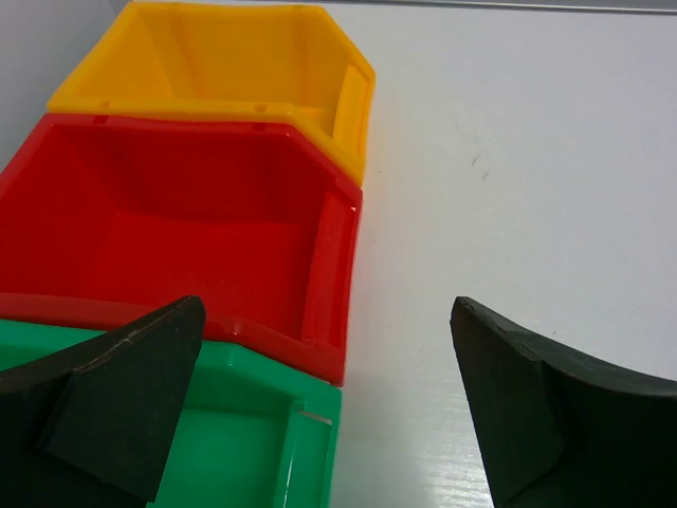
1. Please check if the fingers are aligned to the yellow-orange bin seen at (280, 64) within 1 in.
No.
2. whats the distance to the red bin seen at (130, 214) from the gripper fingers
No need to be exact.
8 in.
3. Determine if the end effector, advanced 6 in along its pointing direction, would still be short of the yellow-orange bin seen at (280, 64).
Yes.
